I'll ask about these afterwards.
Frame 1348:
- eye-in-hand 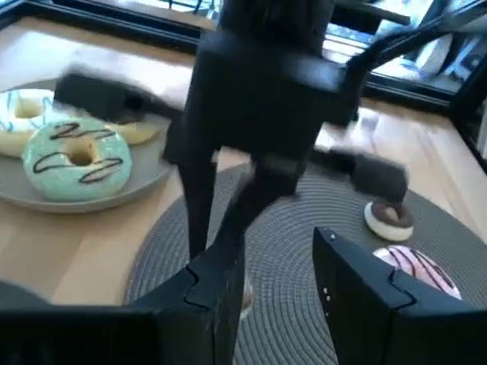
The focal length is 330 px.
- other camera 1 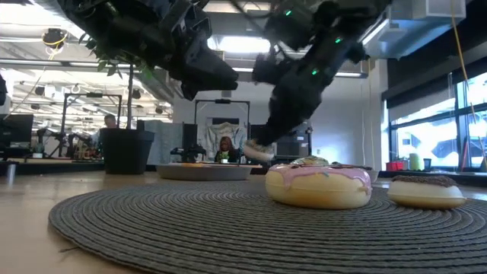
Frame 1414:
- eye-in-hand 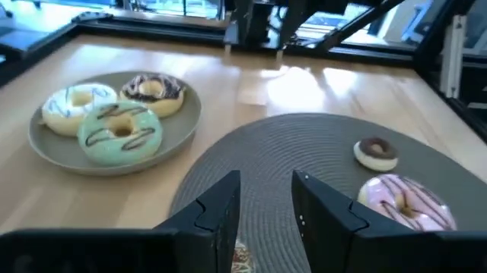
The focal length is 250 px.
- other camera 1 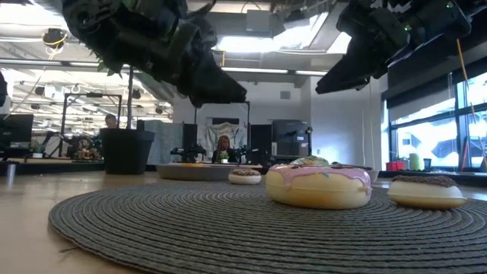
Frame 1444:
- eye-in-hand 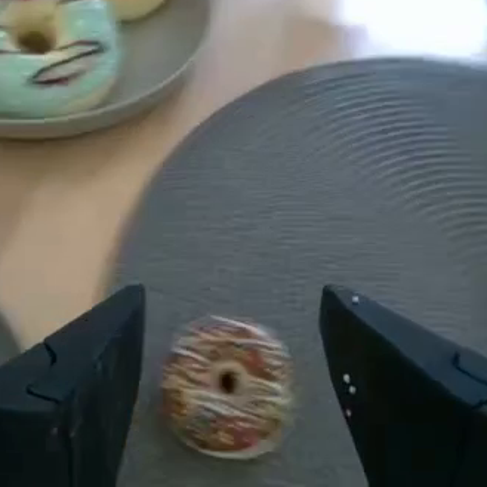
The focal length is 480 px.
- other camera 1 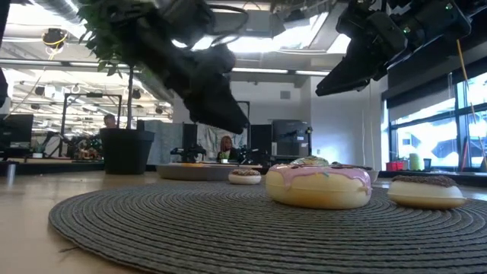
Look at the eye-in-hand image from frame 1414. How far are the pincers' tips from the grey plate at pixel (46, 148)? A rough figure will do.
27 centimetres.
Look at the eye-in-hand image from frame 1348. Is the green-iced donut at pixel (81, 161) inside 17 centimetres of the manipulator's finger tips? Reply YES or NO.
NO.
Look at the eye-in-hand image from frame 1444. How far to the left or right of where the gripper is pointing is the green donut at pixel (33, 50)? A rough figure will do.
9 centimetres to the left.
